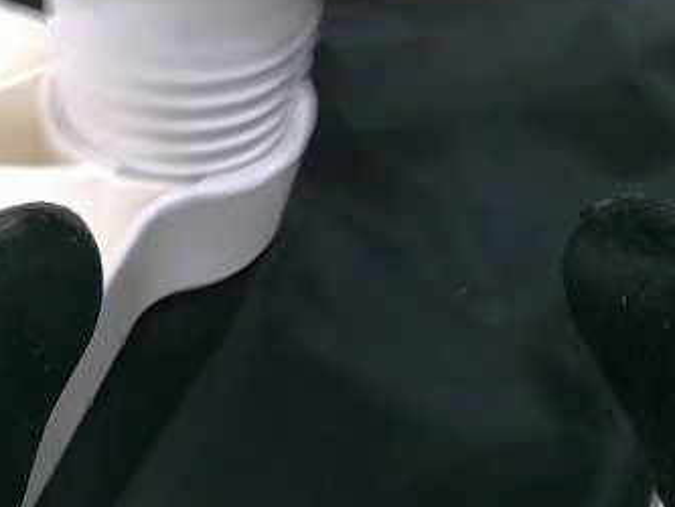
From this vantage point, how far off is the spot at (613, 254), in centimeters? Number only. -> 9.2
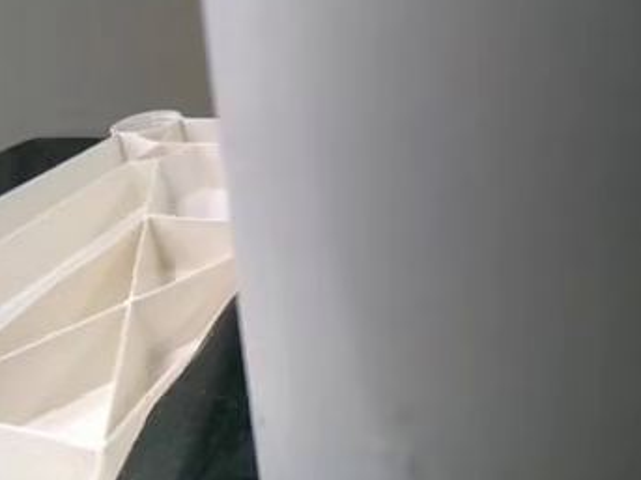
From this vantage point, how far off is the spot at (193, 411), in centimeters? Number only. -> 7.2
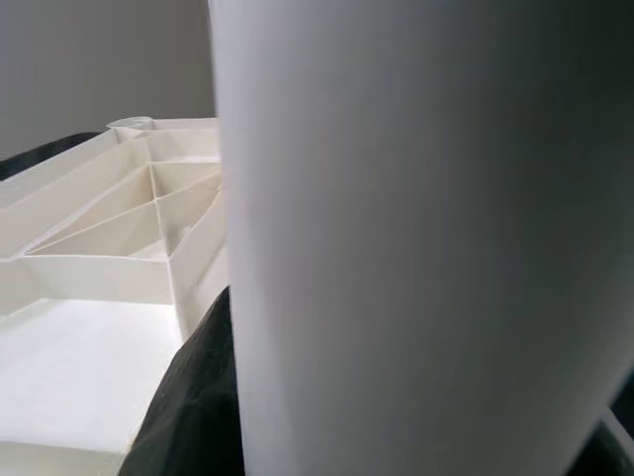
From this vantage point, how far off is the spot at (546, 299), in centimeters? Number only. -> 7.5
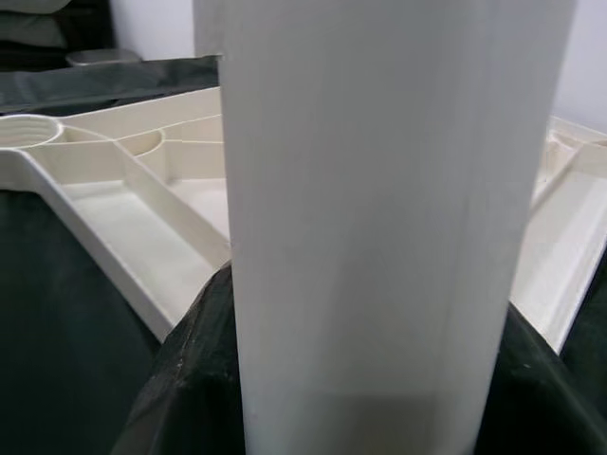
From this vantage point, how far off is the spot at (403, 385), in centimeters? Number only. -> 5.5
